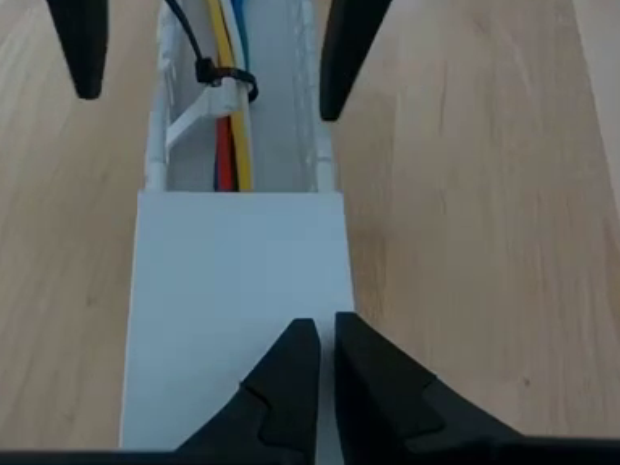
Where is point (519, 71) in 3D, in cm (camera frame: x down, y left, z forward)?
(-7.2, -9.4, 24.5)

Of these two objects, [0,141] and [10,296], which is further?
[0,141]

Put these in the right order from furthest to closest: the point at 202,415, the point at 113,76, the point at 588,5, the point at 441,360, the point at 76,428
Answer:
the point at 588,5, the point at 113,76, the point at 441,360, the point at 76,428, the point at 202,415

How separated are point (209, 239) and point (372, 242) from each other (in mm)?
81

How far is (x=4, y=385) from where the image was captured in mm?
143

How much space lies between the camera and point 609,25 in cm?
27.2

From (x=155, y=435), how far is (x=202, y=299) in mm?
29

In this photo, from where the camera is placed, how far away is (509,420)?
6.17 inches

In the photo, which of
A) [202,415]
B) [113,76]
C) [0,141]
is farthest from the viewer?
[113,76]

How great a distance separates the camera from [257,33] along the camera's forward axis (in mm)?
207

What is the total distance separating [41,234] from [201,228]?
8.4cm

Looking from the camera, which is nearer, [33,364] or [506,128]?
[33,364]

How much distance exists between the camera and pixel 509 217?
199mm

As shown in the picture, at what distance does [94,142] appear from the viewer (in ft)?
0.639

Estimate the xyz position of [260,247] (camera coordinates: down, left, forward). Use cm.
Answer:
(0.4, 1.1, 11.9)

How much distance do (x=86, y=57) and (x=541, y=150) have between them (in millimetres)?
176

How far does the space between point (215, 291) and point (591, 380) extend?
0.412 ft

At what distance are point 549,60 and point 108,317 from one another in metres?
0.223

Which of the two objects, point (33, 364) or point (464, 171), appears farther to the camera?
point (464, 171)

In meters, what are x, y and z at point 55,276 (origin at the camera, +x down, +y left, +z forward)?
(0.014, 0.083, 0.163)

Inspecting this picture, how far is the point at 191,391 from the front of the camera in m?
0.102

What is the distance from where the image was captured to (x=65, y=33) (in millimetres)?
118

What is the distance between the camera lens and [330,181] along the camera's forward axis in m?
0.137
